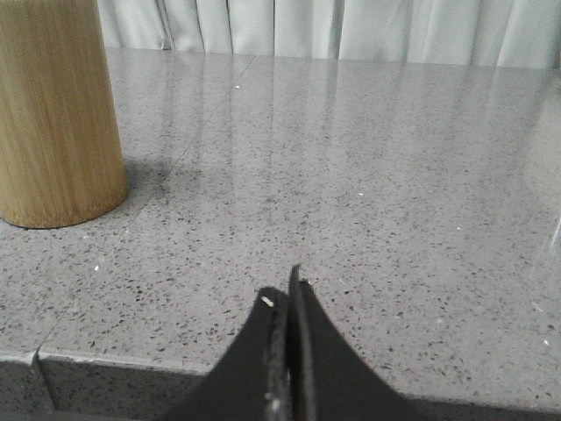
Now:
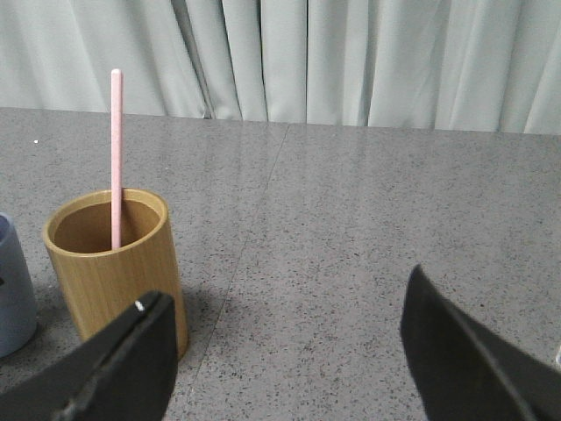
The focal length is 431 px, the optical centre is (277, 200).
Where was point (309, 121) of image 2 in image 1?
[277, 53]
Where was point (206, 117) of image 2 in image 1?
[165, 48]
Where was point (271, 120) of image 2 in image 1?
[236, 52]
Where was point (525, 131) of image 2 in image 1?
[498, 64]
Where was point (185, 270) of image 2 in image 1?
[129, 145]
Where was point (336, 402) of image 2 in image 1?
[303, 239]
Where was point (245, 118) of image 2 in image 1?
[208, 50]
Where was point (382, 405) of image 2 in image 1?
[358, 241]
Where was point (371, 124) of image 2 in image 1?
[342, 58]
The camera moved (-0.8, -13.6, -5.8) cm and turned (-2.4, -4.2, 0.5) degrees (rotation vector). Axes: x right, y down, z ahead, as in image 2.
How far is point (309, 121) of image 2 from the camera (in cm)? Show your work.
In image 1: (277, 53)
Lens distortion: small
Corrected for the turn = (277, 53) rotated by (2.4, 4.2, -0.5) degrees = (308, 32)
Shift in y = 32 − 121 = -89 px
Pixels from centre = 32 − 200 = -168 px
Depth = (focal length × move down − pixels from centre × move ahead) / shift = (431 × (-13.6) − (-168) × (-5.8)) / (-89) = (-5861.6 − 974.4) / (-89) = -6836 / (-89) = 76.8 cm
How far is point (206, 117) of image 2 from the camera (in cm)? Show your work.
In image 1: (165, 48)
Lens distortion: small
Corrected for the turn = (165, 48) rotated by (2.4, 4.2, -0.5) degrees = (195, 31)
Shift in y = 31 − 117 = -86 px
Pixels from centre = 31 − 200 = -169 px
Depth = (focal length × move down − pixels from centre × move ahead) / shift = (431 × (-13.6) − (-169) × (-5.8)) / (-86) = (-5861.6 − 980.2) / (-86) = -6841.8 / (-86) = 79.6 cm
